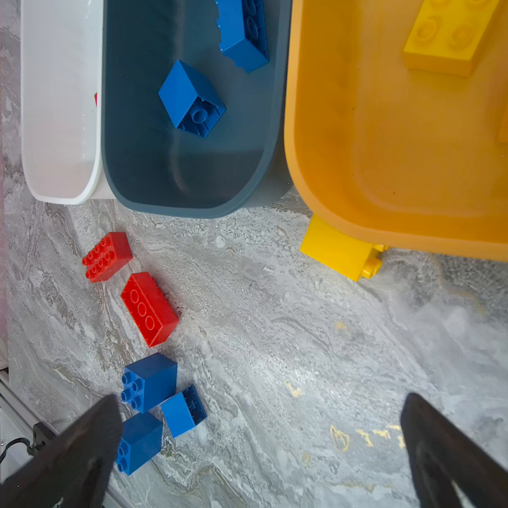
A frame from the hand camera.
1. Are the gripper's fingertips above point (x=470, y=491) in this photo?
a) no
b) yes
b
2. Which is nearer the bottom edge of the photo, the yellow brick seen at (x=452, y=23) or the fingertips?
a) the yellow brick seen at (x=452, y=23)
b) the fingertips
b
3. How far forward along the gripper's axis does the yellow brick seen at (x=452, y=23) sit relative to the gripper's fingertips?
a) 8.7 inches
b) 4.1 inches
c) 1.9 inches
b
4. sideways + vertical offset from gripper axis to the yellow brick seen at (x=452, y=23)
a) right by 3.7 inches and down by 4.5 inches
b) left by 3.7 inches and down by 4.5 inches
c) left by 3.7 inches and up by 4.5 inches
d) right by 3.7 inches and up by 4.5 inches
d
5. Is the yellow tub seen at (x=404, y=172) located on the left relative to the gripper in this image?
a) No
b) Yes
a
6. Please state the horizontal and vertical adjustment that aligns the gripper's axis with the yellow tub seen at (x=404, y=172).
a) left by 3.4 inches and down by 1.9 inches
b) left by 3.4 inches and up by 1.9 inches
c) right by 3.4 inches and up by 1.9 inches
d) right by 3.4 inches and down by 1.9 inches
c
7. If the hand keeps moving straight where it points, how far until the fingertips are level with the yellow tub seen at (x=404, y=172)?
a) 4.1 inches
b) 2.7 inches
a
